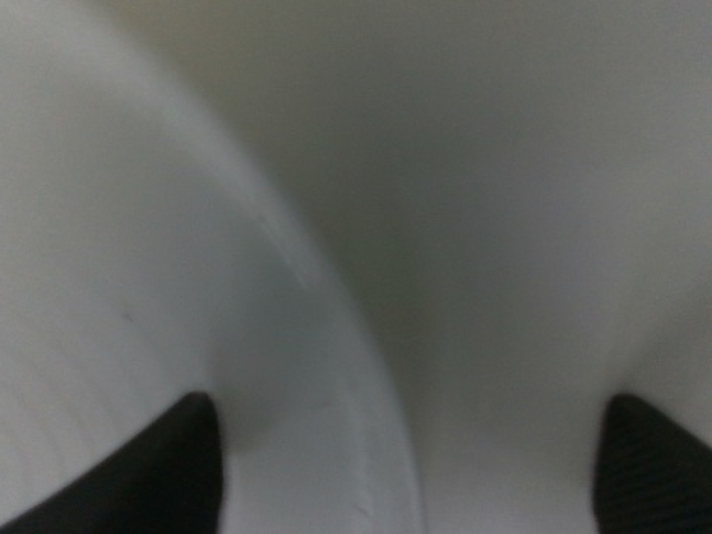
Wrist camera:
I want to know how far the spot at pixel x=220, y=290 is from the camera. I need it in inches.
4.7

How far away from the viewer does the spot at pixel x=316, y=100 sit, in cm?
10.7

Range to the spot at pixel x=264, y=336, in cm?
12.1

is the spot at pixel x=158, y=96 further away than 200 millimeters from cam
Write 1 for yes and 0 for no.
0

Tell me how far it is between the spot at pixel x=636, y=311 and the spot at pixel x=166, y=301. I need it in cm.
7.9

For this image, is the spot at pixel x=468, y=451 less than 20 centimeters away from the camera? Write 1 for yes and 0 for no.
1

